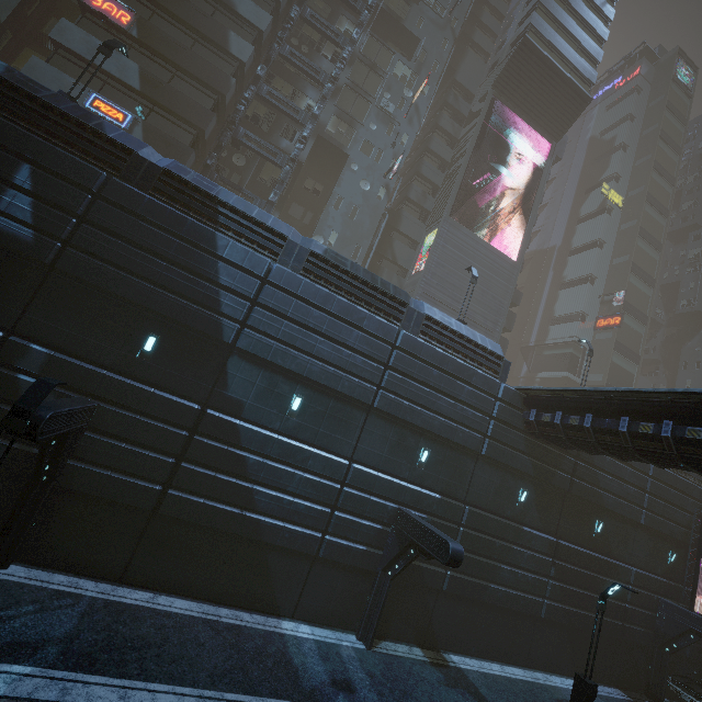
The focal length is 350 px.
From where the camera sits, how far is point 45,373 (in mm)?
10719

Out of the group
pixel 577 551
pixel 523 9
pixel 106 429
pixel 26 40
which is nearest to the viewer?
pixel 106 429

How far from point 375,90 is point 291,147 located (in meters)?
10.4

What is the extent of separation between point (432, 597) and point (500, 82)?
42070mm

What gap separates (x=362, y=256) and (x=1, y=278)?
73.5 feet

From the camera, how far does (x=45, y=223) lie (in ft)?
36.2

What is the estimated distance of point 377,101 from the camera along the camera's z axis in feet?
101

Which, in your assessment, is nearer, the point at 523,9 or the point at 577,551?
the point at 577,551

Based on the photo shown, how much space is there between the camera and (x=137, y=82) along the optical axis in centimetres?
2120

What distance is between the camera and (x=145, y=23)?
2164cm

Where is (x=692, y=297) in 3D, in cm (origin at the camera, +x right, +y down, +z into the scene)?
(5153, -802, 5294)

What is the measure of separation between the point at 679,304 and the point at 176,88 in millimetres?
70215

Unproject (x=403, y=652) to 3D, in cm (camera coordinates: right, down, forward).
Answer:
(203, 1173, 1367)

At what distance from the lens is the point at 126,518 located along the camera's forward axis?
37.2ft

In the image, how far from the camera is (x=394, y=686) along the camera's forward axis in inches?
452

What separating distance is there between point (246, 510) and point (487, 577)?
37.3 feet

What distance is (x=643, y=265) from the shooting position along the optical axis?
49688 mm

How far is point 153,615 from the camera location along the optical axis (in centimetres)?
1032

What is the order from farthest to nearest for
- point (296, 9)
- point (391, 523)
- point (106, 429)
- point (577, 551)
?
point (296, 9) → point (577, 551) → point (391, 523) → point (106, 429)

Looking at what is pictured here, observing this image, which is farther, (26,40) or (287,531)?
(26,40)

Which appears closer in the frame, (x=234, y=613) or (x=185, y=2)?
(x=234, y=613)

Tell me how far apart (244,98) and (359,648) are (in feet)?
106

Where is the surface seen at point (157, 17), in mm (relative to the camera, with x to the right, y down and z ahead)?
(-12281, -21187, 22266)
